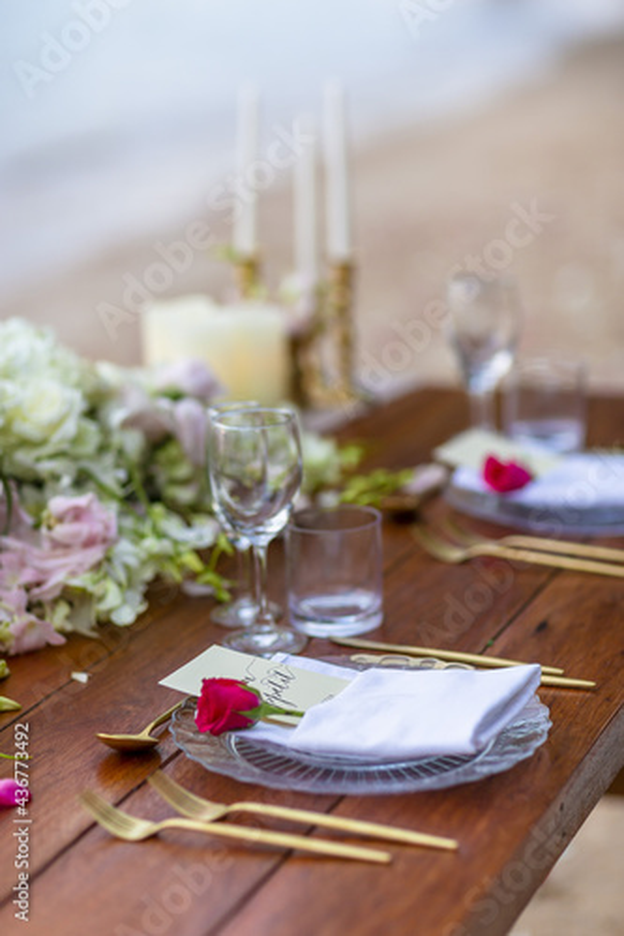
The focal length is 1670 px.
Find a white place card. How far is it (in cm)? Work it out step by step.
Pixel: (257, 678)
Edges: (165, 676), (340, 691)
Apparent size = √((340 - 165)² + (691 - 676)²) = 176 px
Physical size ≈ 12.9 cm
Depth = focal length × physical size / apparent size = 1670 × 12.9 / 176 = 122.4 cm
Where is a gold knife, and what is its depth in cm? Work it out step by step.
Pixel: (439, 654)
Edges: (330, 639), (563, 671)
Apparent size = √((563 - 330)² + (671 - 639)²) = 235 px
Physical size ≈ 18.6 cm
Depth = focal length × physical size / apparent size = 1670 × 18.6 / 235 = 132.2 cm
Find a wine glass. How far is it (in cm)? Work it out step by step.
Pixel: (257, 502)
Edges: (252, 409), (267, 654)
Apparent size = √((267 - 252)² + (654 - 409)²) = 245 px
Physical size ≈ 19.5 cm
Depth = focal length × physical size / apparent size = 1670 × 19.5 / 245 = 132.9 cm
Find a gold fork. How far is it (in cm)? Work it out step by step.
Pixel: (222, 832)
Edges: (83, 805), (390, 858)
Apparent size = √((390 - 83)² + (858 - 805)²) = 312 px
Physical size ≈ 20.5 cm
Depth = focal length × physical size / apparent size = 1670 × 20.5 / 312 = 109.7 cm
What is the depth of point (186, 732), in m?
1.175
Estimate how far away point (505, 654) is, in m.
1.340
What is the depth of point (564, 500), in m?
1.657
